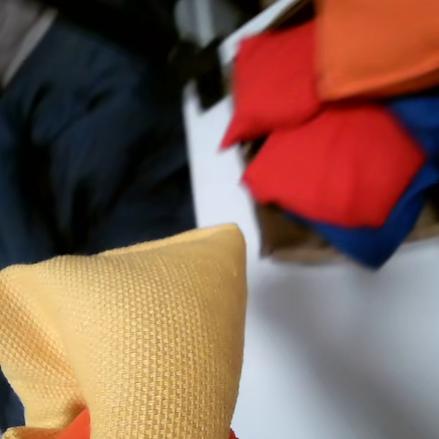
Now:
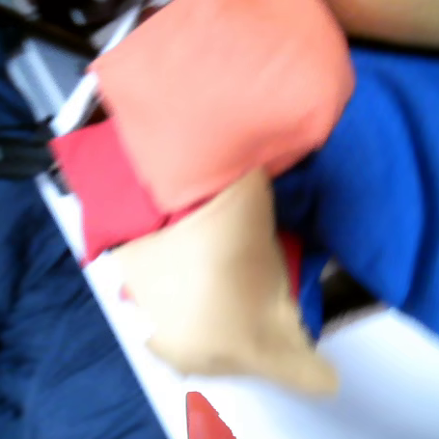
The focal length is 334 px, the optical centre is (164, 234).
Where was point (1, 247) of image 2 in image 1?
[118, 156]
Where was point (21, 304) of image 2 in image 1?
[117, 209]
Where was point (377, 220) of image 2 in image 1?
out of view
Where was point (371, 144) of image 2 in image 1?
out of view
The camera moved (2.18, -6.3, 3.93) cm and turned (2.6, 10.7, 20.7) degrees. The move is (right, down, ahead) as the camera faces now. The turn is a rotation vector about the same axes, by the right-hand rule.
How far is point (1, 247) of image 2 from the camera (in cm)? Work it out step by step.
Match in image 1: (118, 156)
Lens distortion: small
Corrected for the turn = (118, 156) rotated by (-2.6, -10.7, -20.7) degrees = (30, 202)
Disparity in y = 202 - 247 = -45 px
Pixels from centre = 202 - 234 = -32 px
Depth = (focal length * move down - pixels from centre * move ahead) / disparity = (334 * (-6.3) - (-32) * 3.93) / (-45) = (-2104.2 - (-125.76)) / (-45) = -1978.44 / (-45) = 44.0 cm
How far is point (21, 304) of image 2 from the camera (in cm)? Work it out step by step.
Match in image 1: (117, 209)
Lens distortion: small
Corrected for the turn = (117, 209) rotated by (-2.6, -10.7, -20.7) degrees = (49, 254)
Disparity in y = 254 - 304 = -50 px
Pixels from centre = 254 - 234 = 20 px
Depth = (focal length * move down - pixels from centre * move ahead) / disparity = (334 * (-6.3) - 20 * 3.93) / (-50) = (-2104.2 - 78.6) / (-50) = -2182.8 / (-50) = 43.7 cm
